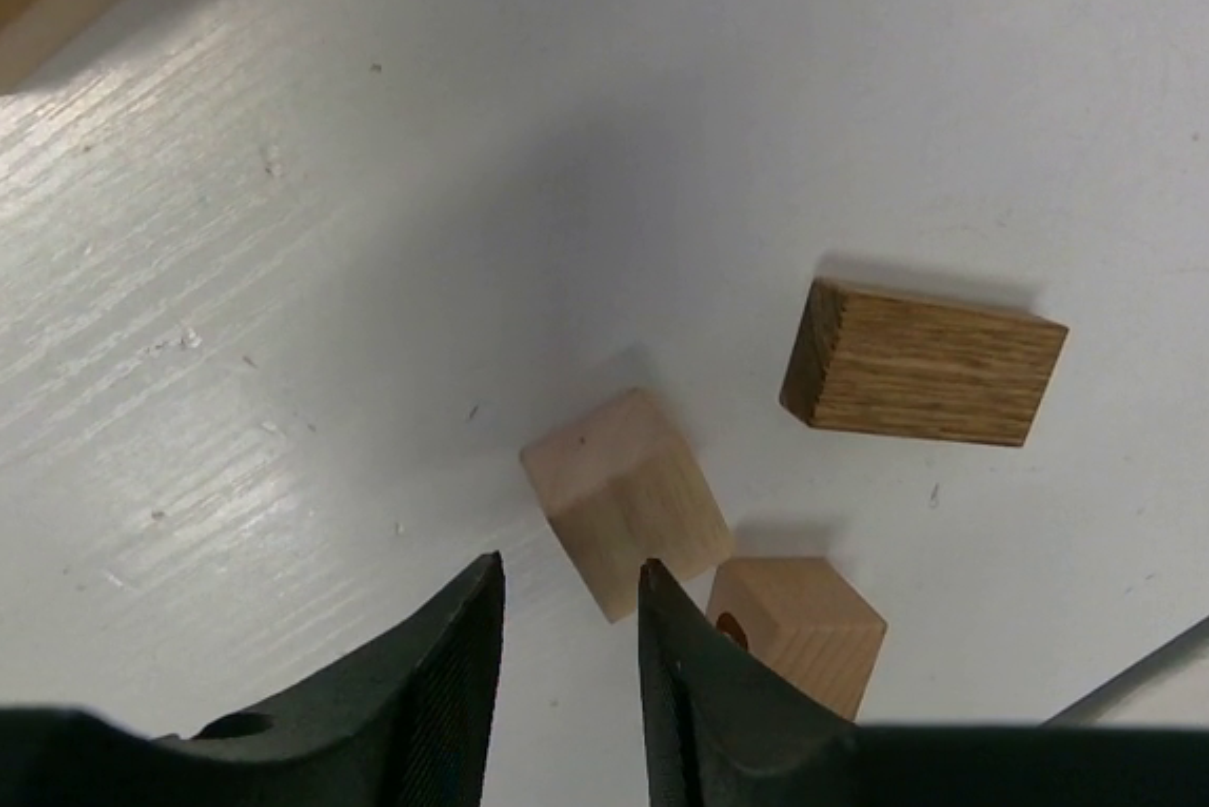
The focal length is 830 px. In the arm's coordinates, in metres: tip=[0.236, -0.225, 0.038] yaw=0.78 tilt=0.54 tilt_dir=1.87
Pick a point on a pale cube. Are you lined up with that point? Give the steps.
Pale cube: pixel (624, 498)
Going straight down, the gripper lands at: (563, 561)
Offset right in the picture: about 0.011 m
Offset up in the picture: about 0.013 m
Picture right, in the arm's axes = (cos(yaw), sin(yaw)) = (cos(0.78), sin(0.78)) = (0.711, 0.703)
Picture up, in the arm's axes = (-sin(yaw), cos(yaw)) = (-0.703, 0.711)
Move = offset right * picture right + offset up * picture up = 0.011 * (0.711, 0.703) + 0.013 * (-0.703, 0.711) = (-0.001, 0.017) m
Target = tip + move = (0.236, -0.225) + (-0.001, 0.017) = (0.235, -0.208) m
Length of the move = sqrt((-0.001)^2 + 0.017^2) = 0.017 m
Lined up (within 0.02 m)? 0.017 < 0.02, so yes
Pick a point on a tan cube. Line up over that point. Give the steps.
Tan cube: pixel (797, 631)
Going straight down, the gripper lands at: (563, 561)
Offset right in the picture: about 0.052 m
Offset up in the picture: about -0.027 m
Picture right, in the arm's axes = (cos(yaw), sin(yaw)) = (cos(0.78), sin(0.78)) = (0.711, 0.703)
Picture up, in the arm's axes = (-sin(yaw), cos(yaw)) = (-0.703, 0.711)
Move = offset right * picture right + offset up * picture up = 0.052 * (0.711, 0.703) + (-0.027) * (-0.703, 0.711) = (0.056, 0.017) m
Target = tip + move = (0.236, -0.225) + (0.056, 0.017) = (0.292, -0.208) m
Length of the move = sqrt(0.056^2 + 0.017^2) = 0.059 m
Lined up to begin with (within 0.02 m)? 0.059 >= 0.02, so no
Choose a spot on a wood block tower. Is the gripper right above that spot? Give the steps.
Wood block tower: pixel (3, 7)
Going straight down, the gripper lands at: (563, 561)
Offset right in the picture: about -0.068 m
Offset up in the picture: about 0.087 m
Picture right, in the arm's axes = (cos(yaw), sin(yaw)) = (cos(0.78), sin(0.78)) = (0.711, 0.703)
Picture up, in the arm's axes = (-sin(yaw), cos(yaw)) = (-0.703, 0.711)
Move = offset right * picture right + offset up * picture up = -0.068 * (0.711, 0.703) + 0.087 * (-0.703, 0.711) = (-0.110, 0.014) m
Target = tip + move = (0.236, -0.225) + (-0.110, 0.014) = (0.126, -0.211) m
Length of the move = sqrt((-0.110)^2 + 0.014^2) = 0.111 m
Lined up (within 0.02 m)? 0.111 >= 0.02, so no
